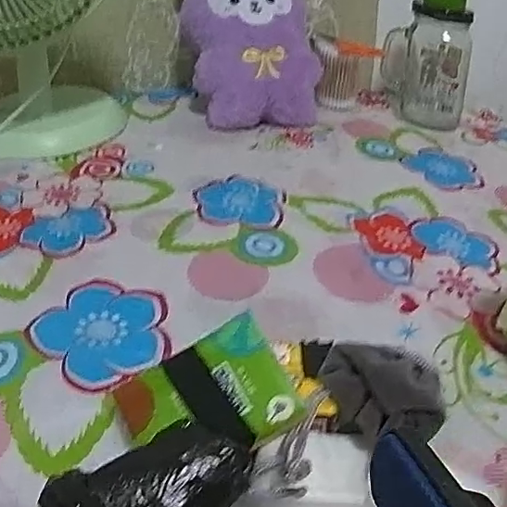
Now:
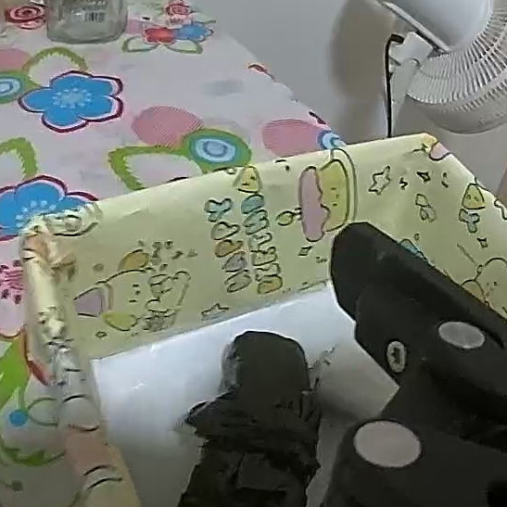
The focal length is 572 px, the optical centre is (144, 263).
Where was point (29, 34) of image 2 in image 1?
[381, 113]
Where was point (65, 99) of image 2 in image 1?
[437, 167]
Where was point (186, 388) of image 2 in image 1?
out of view
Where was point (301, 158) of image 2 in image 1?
out of view
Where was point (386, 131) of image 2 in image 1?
out of view
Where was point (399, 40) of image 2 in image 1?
out of view
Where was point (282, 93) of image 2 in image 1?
out of view
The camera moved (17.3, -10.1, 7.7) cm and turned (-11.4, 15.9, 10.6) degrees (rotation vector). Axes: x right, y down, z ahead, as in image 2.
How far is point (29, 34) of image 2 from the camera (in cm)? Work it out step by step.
Match in image 1: (381, 113)
Lens distortion: too large to triangulate
Estimated depth ≈ 53.6 cm
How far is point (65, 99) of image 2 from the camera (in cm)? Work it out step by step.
Match in image 1: (437, 167)
Lens distortion: too large to triangulate
Estimated depth ≈ 44.3 cm
